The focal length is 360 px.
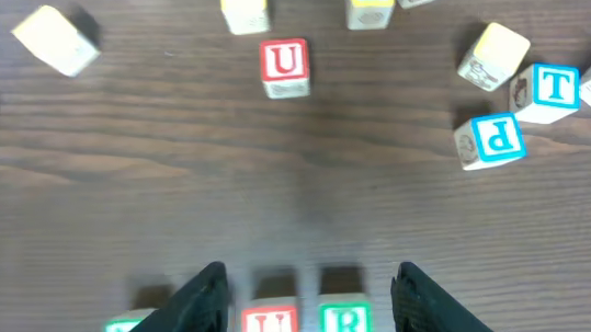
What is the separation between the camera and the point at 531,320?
227 mm

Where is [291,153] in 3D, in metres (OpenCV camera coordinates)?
(-0.003, -0.009, 0.255)

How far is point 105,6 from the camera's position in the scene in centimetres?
28.6

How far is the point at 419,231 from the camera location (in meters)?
0.24

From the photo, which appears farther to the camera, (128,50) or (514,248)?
(128,50)

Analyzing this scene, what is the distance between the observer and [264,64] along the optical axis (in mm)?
237

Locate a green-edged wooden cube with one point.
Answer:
(116,330)

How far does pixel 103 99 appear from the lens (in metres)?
0.27

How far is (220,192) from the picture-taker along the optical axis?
0.25 meters

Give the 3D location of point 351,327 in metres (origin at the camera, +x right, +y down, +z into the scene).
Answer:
(0.032, 0.092, 0.204)

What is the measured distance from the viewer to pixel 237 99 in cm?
26.5

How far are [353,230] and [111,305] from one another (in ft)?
0.56

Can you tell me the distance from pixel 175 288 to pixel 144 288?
0.070ft

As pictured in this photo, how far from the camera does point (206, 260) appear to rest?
24.5 centimetres

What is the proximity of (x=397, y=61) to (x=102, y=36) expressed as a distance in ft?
0.76

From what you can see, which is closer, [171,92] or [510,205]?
[510,205]

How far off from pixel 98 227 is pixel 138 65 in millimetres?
123
